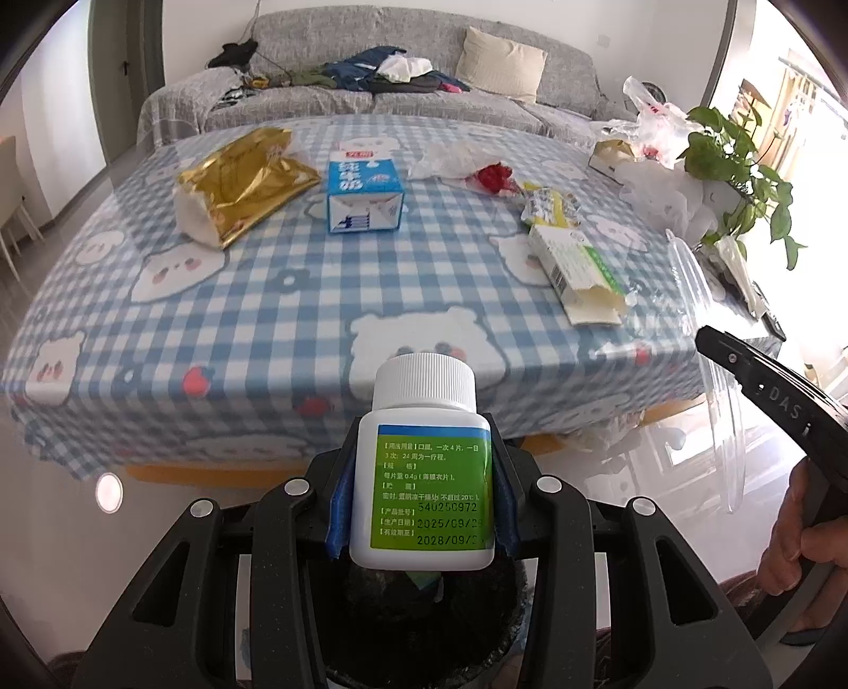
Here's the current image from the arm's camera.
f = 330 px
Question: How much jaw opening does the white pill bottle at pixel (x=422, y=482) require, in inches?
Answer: I'd put it at 1.5 in.

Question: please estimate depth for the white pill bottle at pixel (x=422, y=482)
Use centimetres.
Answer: 8.2 cm, roughly.

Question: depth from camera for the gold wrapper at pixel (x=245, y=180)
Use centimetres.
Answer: The camera is 27.5 cm from the gold wrapper at pixel (x=245, y=180).

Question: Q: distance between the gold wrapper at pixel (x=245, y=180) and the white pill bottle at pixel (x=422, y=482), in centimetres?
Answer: approx 34.2 cm

